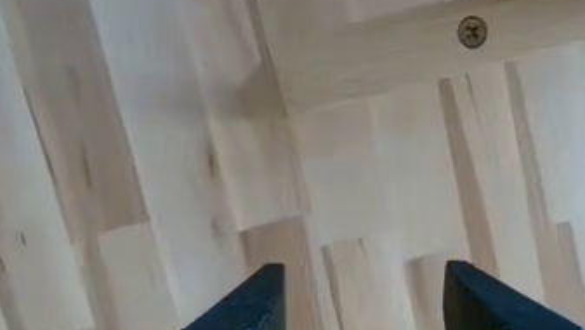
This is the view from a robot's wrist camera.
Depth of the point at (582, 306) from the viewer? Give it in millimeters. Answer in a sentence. The distance from the camera to the point at (582, 306) comes out to 357 mm.
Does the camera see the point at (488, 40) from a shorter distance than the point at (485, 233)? yes
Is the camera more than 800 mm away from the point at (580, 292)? no
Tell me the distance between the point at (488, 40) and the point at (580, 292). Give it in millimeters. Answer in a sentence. The point at (488, 40) and the point at (580, 292) sit about 266 mm from each other.
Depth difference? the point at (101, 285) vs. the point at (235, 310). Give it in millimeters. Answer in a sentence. The offset in depth of the point at (101, 285) relative to the point at (235, 310) is 229 mm.
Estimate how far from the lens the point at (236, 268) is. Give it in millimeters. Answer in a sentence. Looking through the camera, the point at (236, 268) is about 321 mm away.
